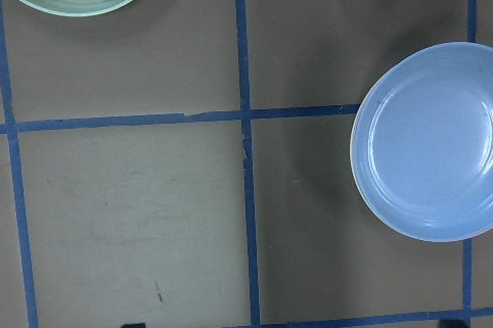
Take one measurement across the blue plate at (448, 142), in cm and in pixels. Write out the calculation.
Physical span ≈ 20.1 cm
Edges: (407, 59), (491, 227)
Span in the image = √((491 - 407)² + (227 - 59)²) = 188 px
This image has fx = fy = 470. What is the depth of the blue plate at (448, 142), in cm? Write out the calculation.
Distance from the camera = focal length × physical span / span in the image = 470 × 20.1 / 188 = 50.2 cm
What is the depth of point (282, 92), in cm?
50.1
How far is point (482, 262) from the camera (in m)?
0.538
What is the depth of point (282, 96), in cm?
50.2
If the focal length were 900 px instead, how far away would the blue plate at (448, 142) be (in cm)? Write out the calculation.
Distance from the camera = focal length × physical span / span in the image = 900 × 20.1 / 188 = 96.2 cm
